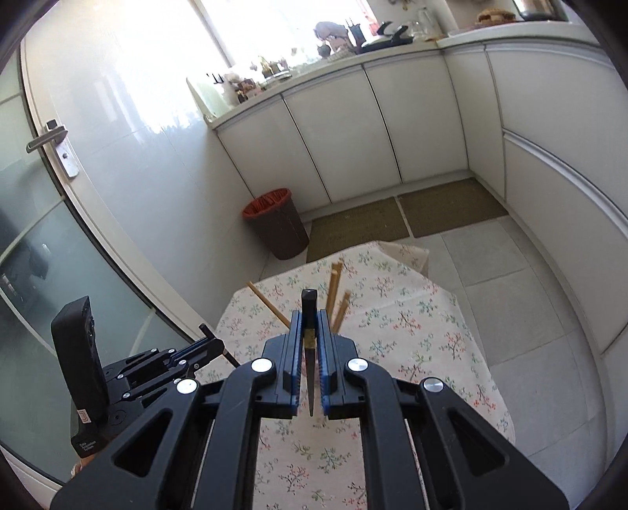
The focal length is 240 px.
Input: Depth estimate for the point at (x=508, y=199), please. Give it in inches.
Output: Approx. 28.3 inches
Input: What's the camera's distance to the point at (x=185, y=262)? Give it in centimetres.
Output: Approx. 78.9 centimetres
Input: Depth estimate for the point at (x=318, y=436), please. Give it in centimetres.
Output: Approx. 33.1 centimetres
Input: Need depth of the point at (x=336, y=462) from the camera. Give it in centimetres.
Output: Approx. 28.3 centimetres
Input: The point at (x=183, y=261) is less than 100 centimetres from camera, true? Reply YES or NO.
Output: YES
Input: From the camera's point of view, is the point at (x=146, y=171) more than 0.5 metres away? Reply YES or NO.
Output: YES
